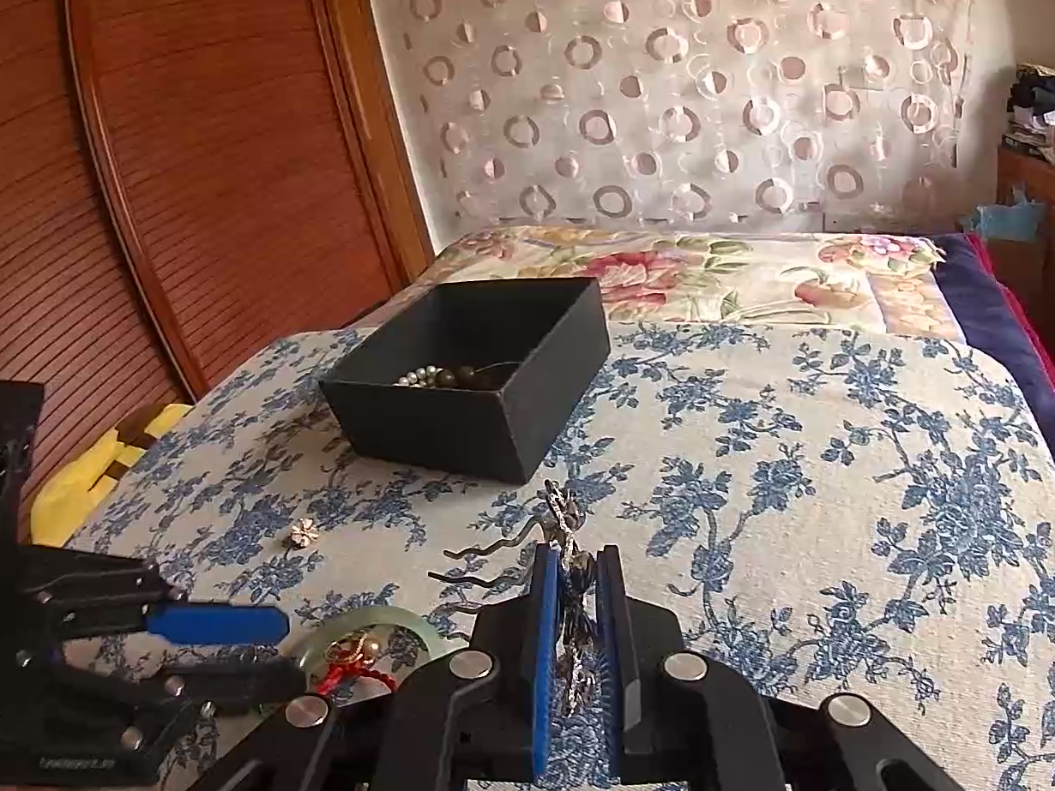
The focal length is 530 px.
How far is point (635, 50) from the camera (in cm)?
159.2
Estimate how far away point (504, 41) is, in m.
1.68
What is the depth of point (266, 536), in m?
0.27
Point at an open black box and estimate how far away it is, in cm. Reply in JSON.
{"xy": [476, 404], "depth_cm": 23.6}
